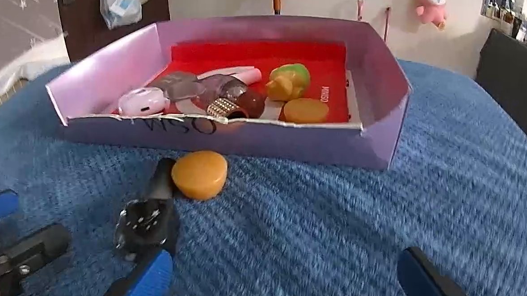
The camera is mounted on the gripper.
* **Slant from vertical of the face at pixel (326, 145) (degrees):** 12
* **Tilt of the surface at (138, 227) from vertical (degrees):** 88
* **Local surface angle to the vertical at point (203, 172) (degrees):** 84
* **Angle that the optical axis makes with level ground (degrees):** 37
